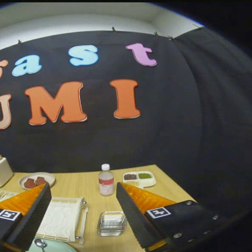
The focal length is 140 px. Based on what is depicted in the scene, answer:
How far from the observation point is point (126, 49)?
2.338ft

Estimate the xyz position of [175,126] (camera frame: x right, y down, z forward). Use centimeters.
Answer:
(31.1, -0.6, 82.7)

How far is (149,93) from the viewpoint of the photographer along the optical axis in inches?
30.43

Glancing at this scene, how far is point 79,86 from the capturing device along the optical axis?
0.675 meters

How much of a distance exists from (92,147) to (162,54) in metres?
0.799

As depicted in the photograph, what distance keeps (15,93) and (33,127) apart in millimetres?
270

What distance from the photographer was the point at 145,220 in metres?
0.071

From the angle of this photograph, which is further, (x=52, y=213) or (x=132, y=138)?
(x=132, y=138)

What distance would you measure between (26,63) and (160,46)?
0.863 m

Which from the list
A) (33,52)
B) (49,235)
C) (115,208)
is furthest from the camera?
(33,52)

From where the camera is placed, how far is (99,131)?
2.390 ft

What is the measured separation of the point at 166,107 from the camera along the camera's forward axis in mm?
804

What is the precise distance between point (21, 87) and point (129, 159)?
797 mm

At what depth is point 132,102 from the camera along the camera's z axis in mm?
752

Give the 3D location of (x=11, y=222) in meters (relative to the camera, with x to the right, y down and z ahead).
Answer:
(-0.058, 0.063, 0.039)

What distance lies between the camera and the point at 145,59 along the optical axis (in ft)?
2.471

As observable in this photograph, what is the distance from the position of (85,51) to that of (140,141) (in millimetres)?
652

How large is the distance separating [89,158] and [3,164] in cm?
49.2

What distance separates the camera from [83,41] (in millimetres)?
646

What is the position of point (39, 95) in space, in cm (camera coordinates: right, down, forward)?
(-44.7, -20.2, 63.1)

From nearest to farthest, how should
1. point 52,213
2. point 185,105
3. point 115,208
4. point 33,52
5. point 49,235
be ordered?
point 49,235
point 52,213
point 115,208
point 33,52
point 185,105

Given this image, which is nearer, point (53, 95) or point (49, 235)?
point (49, 235)

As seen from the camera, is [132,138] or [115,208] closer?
[115,208]
